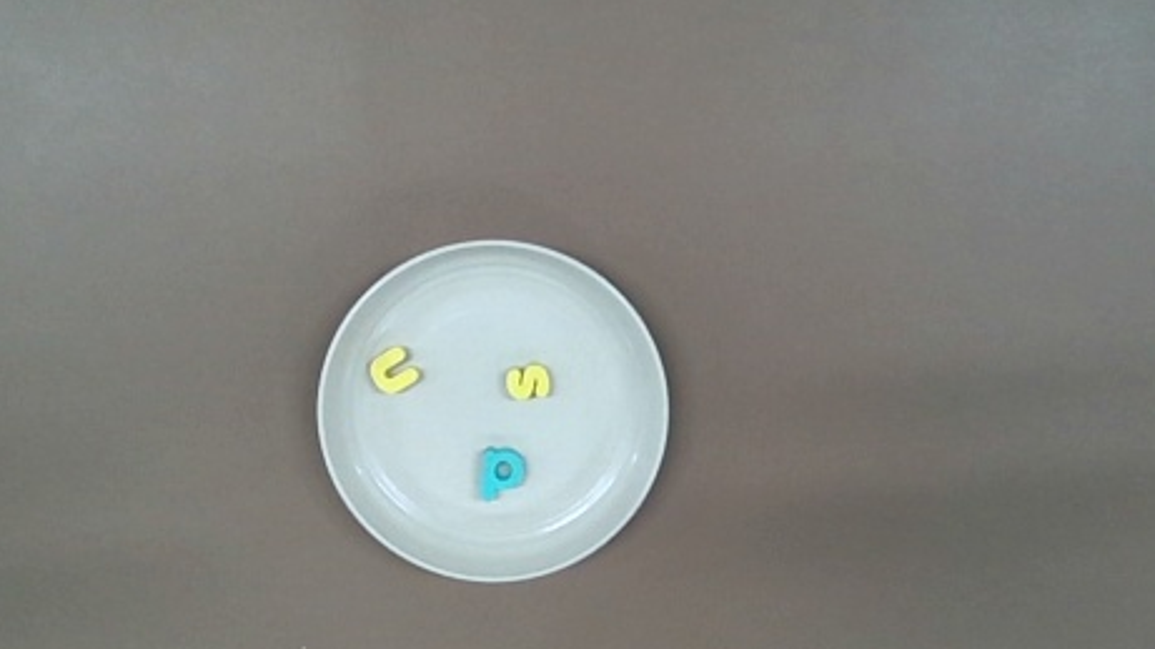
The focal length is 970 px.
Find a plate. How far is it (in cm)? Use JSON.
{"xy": [492, 389], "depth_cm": 56.3}
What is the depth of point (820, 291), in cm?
56.2
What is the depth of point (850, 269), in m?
0.560
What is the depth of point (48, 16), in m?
0.532
